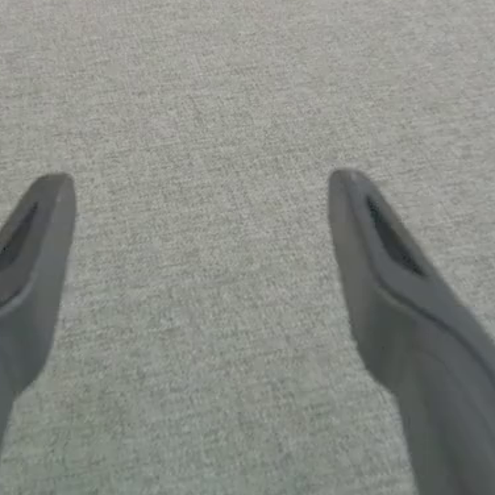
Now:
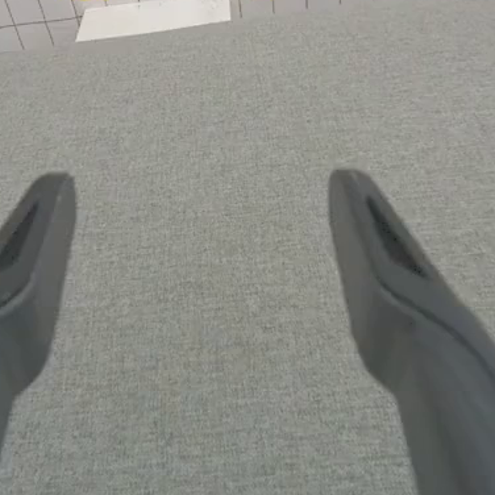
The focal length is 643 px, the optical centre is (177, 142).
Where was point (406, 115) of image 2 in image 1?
[94, 100]
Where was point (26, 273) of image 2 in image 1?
on the gripper
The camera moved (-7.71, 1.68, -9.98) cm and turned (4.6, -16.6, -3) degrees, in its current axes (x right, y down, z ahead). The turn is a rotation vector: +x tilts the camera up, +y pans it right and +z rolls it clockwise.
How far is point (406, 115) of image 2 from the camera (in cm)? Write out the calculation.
In image 1: (94, 100)
Lens distortion: small
Corrected for the turn = (94, 100) rotated by (-4.6, 16.6, 3) degrees = (283, 153)
Disparity in x = 283 - 406 = -123 px
Pixels from centre = 283 - 177 = 106 px
Depth = (focal length * move right - pixels from centre * move ahead) / disparity = (643 * (-7.71) - 106 * (-9.98)) / (-123) = (-4957.53 - (-1057.88)) / (-123) = -3899.65 / (-123) = 31.7 cm
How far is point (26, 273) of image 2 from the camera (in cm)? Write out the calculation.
In image 1: it moves with the camera, so can't triangulate
Depth ~ 8.4 cm
